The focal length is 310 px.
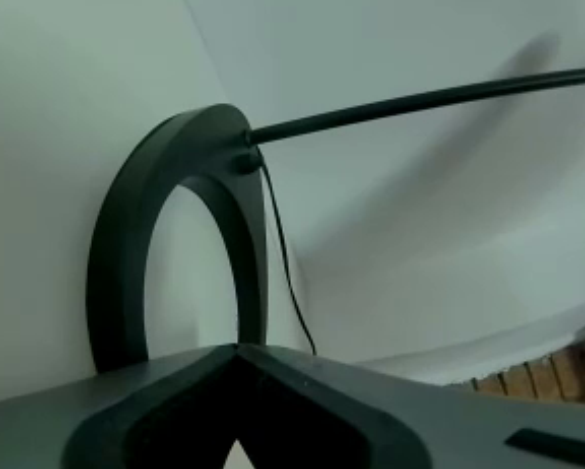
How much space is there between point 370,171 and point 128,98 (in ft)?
0.89

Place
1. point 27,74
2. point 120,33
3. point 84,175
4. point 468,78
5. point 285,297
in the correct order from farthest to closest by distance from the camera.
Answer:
point 285,297 → point 468,78 → point 120,33 → point 84,175 → point 27,74

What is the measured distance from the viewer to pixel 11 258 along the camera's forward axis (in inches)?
2.12

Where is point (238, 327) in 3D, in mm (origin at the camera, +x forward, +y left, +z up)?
(189, 33, -60)

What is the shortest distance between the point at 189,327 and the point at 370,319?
362 millimetres

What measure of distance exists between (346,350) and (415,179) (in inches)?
9.63

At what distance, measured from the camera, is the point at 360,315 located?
45.4cm

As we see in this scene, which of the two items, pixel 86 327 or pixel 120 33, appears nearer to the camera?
pixel 86 327

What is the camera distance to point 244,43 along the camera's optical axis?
21.2cm

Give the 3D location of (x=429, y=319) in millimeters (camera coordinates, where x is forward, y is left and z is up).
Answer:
(431, -196, -122)

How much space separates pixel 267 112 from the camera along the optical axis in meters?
0.27

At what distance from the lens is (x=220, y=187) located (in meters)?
0.15

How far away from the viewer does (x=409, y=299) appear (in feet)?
1.49

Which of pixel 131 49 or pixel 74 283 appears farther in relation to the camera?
pixel 131 49

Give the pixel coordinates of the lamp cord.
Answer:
(283,271)

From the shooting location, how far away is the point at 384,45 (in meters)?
0.23

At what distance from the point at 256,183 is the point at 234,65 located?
111 mm

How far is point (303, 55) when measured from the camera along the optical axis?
0.23 metres
